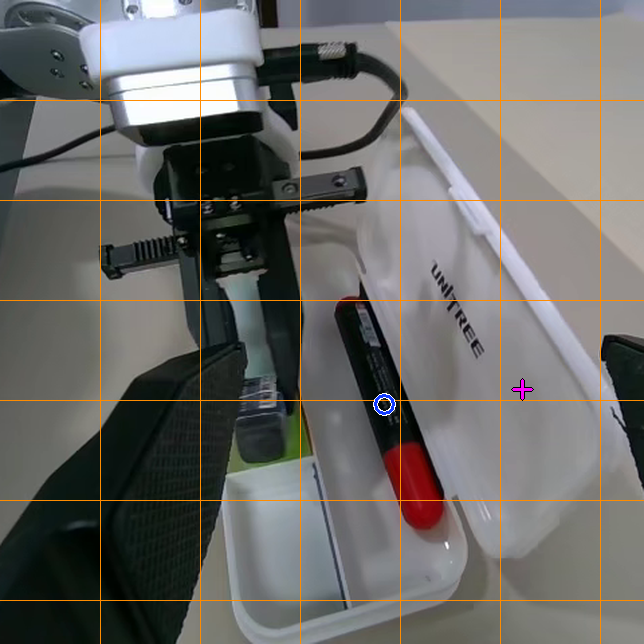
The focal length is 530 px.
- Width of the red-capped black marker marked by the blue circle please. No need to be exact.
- 2cm.
